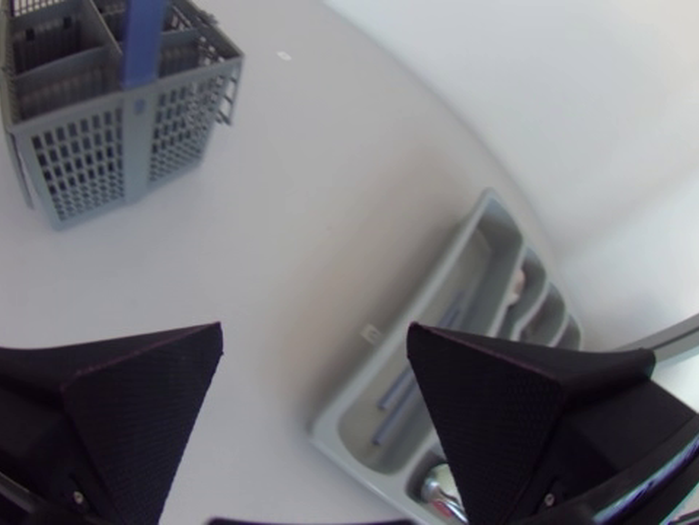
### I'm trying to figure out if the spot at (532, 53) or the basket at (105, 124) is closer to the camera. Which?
the basket at (105, 124)

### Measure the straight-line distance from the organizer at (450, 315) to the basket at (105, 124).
349 mm

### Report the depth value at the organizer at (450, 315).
346 mm

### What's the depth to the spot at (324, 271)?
286 mm

